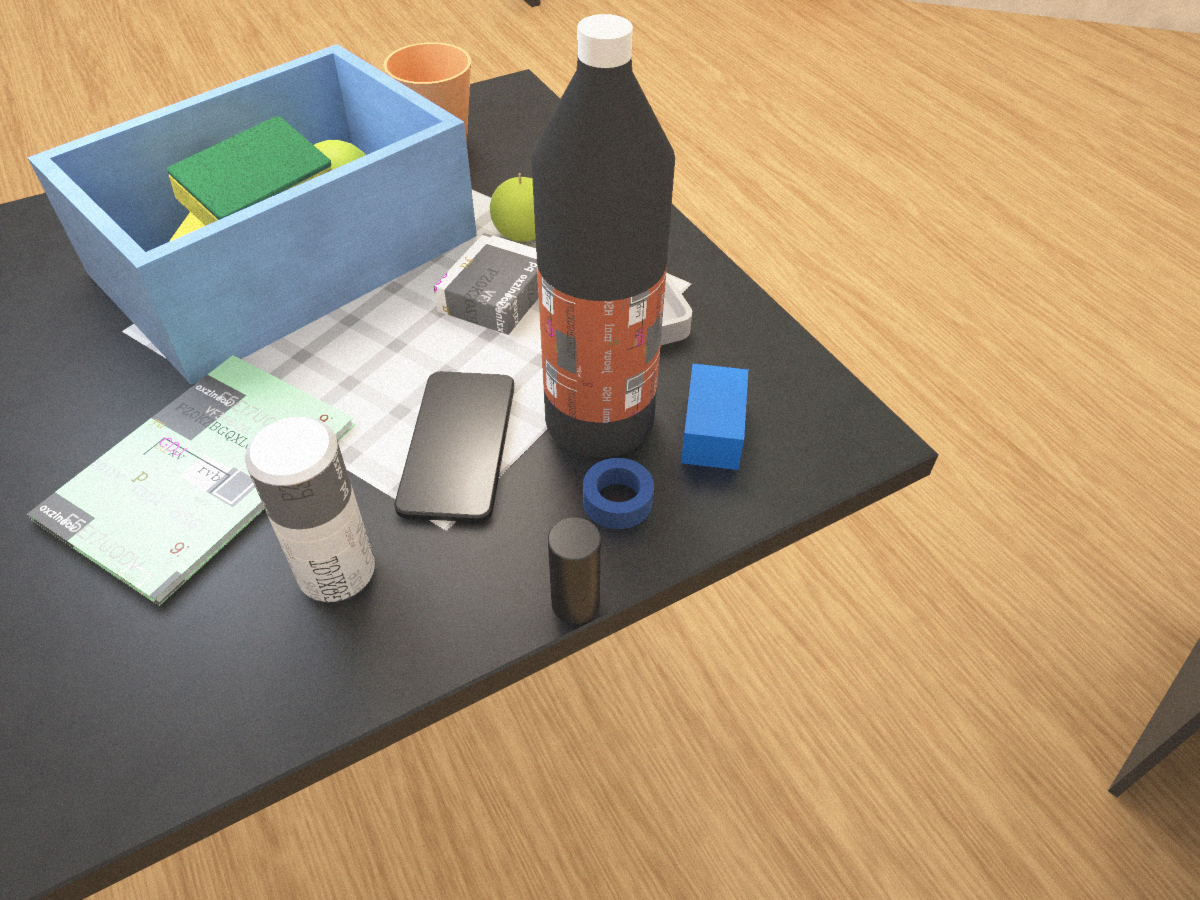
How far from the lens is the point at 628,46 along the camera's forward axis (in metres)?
0.497

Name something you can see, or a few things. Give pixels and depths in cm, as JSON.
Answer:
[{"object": "can", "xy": [311, 507], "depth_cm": 53.7}, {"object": "book", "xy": [178, 480], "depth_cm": 67.2}]

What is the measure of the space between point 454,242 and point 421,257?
0.039m

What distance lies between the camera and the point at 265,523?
66.0 centimetres

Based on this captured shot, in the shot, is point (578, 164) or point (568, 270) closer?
point (578, 164)

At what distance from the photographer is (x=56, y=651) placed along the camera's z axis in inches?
23.26

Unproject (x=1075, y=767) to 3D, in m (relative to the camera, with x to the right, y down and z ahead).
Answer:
(0.704, 0.470, 1.346)

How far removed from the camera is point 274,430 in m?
0.539

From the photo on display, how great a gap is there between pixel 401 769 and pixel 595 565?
2.991 feet

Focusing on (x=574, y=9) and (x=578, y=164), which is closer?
(x=578, y=164)

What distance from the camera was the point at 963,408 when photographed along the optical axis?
182.6 cm

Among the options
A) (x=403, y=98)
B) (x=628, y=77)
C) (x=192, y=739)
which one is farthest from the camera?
(x=403, y=98)

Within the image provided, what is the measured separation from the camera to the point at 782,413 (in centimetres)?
73.6

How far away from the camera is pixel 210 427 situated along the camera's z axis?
707 millimetres

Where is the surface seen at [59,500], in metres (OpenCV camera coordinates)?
(-0.392, 0.037, 0.659)

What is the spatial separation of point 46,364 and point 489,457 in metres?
0.397

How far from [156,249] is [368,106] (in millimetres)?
298

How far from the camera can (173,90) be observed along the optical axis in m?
2.632
